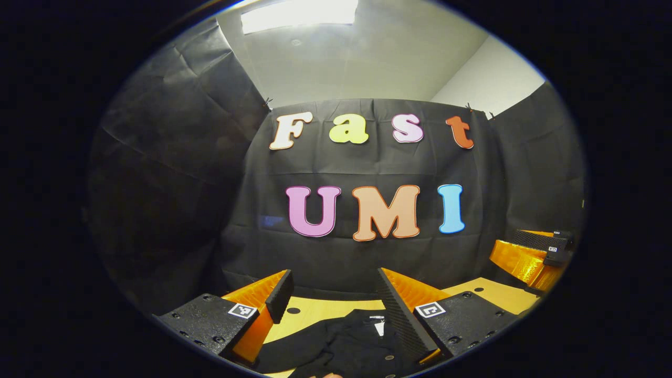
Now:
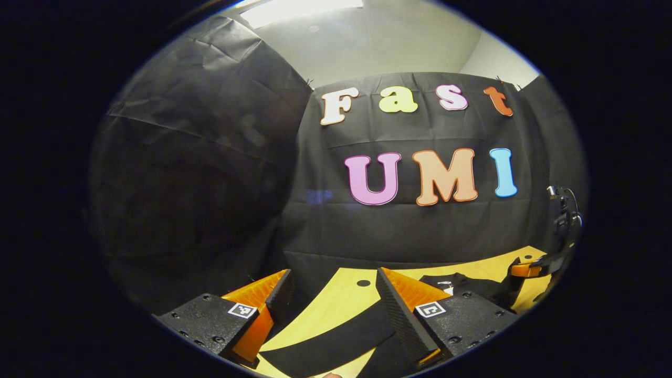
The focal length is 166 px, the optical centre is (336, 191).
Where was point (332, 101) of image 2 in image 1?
[285, 124]
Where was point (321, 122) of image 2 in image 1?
[270, 146]
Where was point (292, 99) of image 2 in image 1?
[244, 119]
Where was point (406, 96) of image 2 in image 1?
[359, 125]
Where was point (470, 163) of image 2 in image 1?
[413, 200]
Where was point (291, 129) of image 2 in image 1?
[239, 151]
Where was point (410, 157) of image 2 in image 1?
[350, 192]
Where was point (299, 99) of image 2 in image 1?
[252, 119]
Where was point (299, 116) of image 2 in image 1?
[250, 137]
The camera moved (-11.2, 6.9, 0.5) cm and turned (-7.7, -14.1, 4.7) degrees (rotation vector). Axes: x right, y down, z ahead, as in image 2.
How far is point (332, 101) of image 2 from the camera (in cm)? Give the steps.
Same point in image 1: (285, 124)
Lens distortion: too large to triangulate
Depth ≈ 96.3 cm
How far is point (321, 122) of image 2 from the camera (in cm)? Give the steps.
Same point in image 1: (270, 146)
Lens distortion: too large to triangulate
Depth ≈ 98.6 cm
